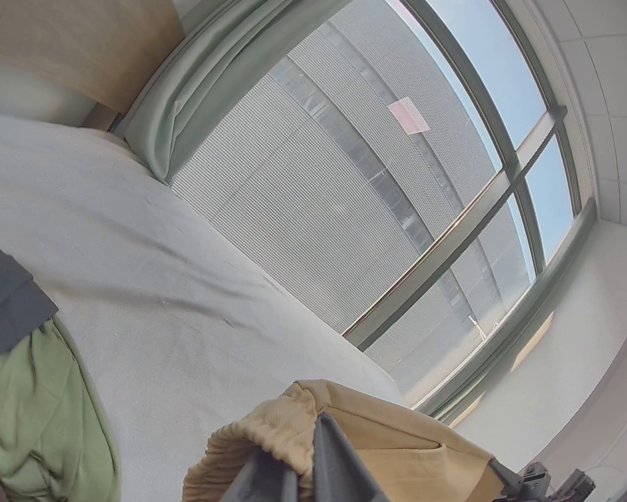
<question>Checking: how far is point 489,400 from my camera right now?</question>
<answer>Estimated at 149 centimeters.</answer>
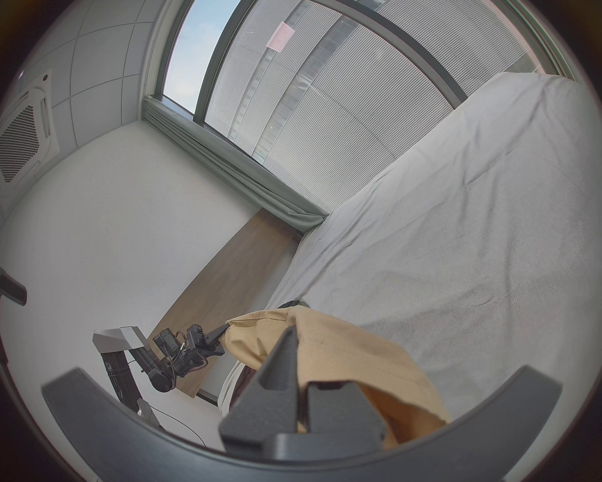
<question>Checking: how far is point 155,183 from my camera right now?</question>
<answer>Estimated at 104 centimeters.</answer>
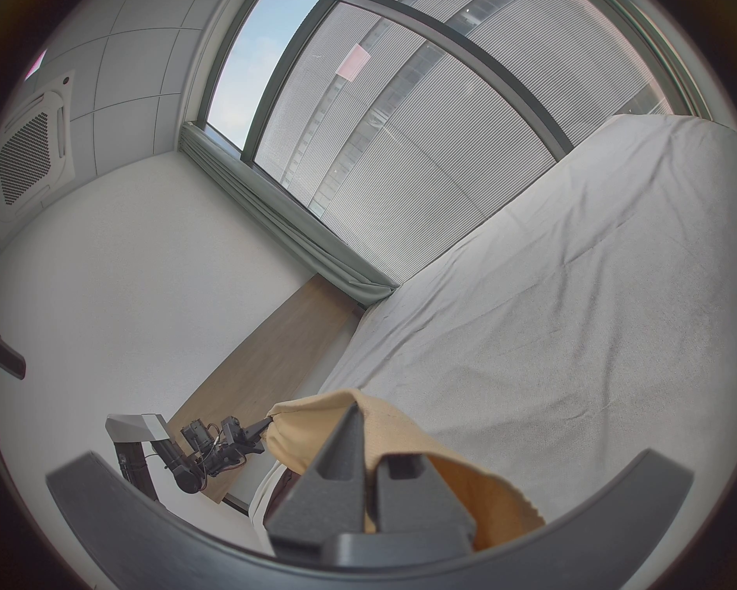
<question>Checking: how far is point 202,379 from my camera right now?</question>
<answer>Estimated at 76 centimeters.</answer>
